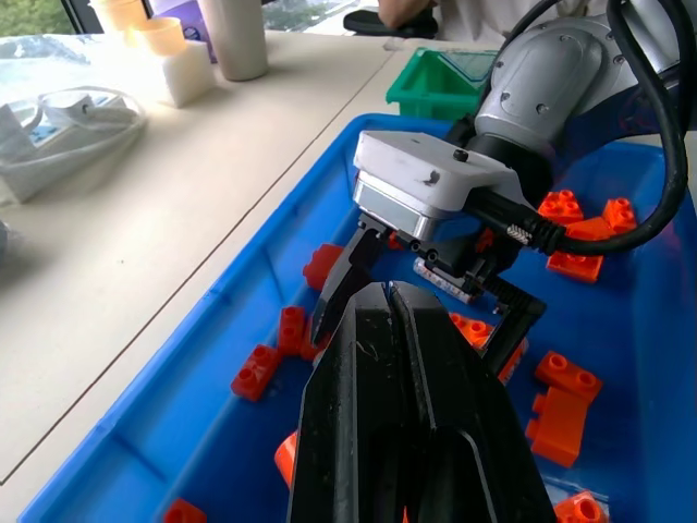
Say whether the spot at [245, 312] is located less than 0.12 metres from the camera that shot this.
1) Yes
2) No
2
Say whether the spot at [56, 329] is located less than 0.2 metres from the camera that shot this.
1) No
2) Yes
1
Say whether the spot at [606, 463] is located less than 0.4 metres from the camera that shot this.
1) Yes
2) No
1
Say whether the spot at [29, 450] is located less than 0.1 metres from the camera that shot this.
1) Yes
2) No
2
